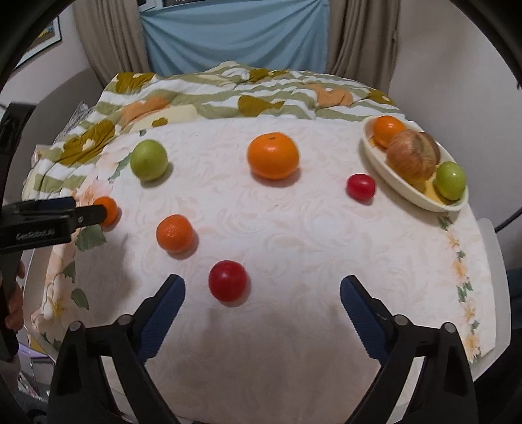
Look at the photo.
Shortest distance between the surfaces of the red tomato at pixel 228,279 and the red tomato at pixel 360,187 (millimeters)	141
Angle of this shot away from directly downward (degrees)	35
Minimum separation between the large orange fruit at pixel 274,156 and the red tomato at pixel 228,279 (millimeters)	98
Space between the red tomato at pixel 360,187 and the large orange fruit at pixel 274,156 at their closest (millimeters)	58
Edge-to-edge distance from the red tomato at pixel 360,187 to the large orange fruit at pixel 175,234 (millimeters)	165
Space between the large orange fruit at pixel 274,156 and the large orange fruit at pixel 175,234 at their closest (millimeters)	85
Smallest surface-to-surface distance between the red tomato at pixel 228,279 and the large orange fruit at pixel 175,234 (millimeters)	36
